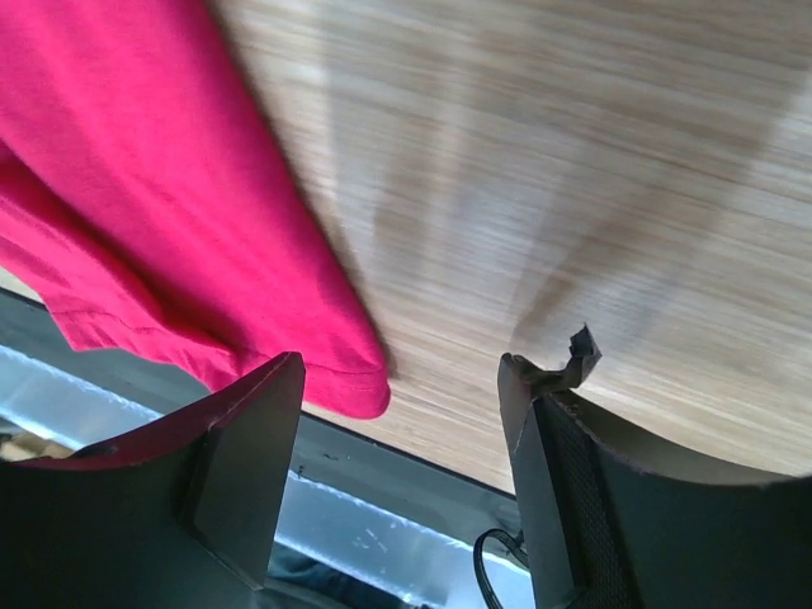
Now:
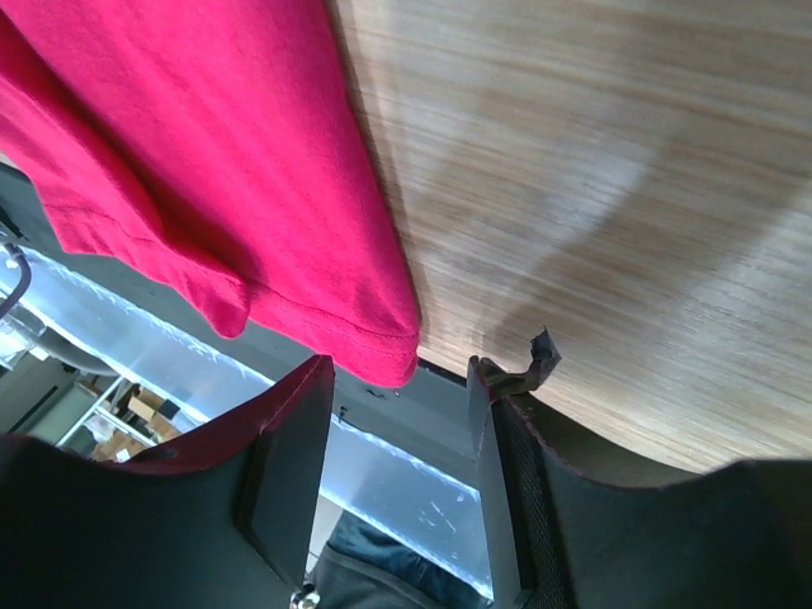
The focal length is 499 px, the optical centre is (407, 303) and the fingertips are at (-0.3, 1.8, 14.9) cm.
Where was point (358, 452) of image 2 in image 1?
[305, 496]
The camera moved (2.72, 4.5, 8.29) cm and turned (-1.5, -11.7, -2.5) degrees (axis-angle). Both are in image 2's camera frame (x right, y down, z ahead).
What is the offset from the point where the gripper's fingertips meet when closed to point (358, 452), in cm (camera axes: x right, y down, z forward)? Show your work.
In image 1: (305, 496)
Lens distortion: small
With the camera's turn undone = (305, 496) rotated by (1.5, 11.7, 2.5) degrees = (401, 475)
Parallax in x = 401 - 358 = 43 px
Pixels from centre = 401 - 407 = -6 px
Depth = (focal length × move right - pixels from centre × move ahead) / parallax = (499 × 2.72 - (-6) × 8.29) / 43 = (1357.28 - (-49.74)) / 43 = 1407.02 / 43 = 32.7 cm
Right of the camera = (x - centre x) × depth / focal length = (358 - 407) × 32.7 / 499 = -3.2 cm
Down from the camera = (y - centre y) × depth / focal length = (452 - 303) × 32.7 / 499 = 9.8 cm
From the fingertips = (right, down, depth) - fingertips = (-3.2, 9.8, 32.7) - (-0.3, 1.8, 14.9) = (-2.9, 8.0, 17.8) cm
Would the fingertips close on that exact spot? no
